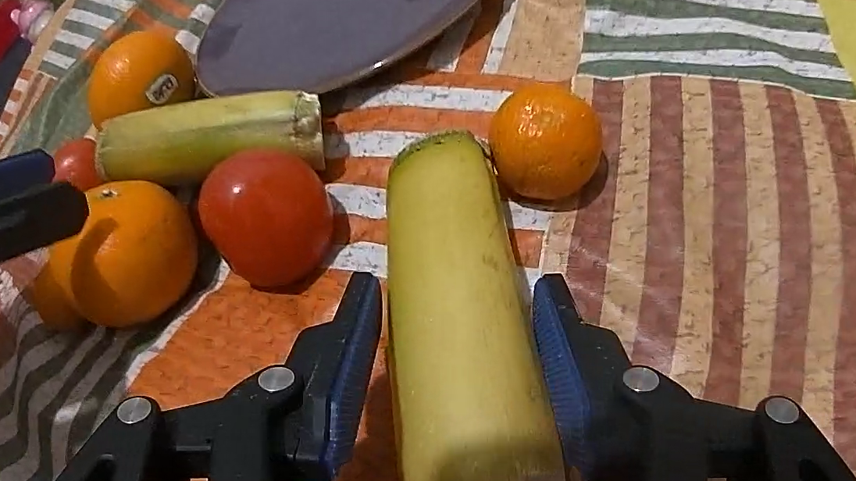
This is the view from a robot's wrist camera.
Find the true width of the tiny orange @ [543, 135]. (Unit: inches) 1.4 in
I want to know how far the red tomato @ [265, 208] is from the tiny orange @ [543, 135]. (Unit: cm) 8.9 cm
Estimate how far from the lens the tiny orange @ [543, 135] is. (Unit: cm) 14.5 cm
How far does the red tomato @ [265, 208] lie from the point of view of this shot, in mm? 142 mm
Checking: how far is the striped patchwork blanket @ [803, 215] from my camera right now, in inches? 5.1 in
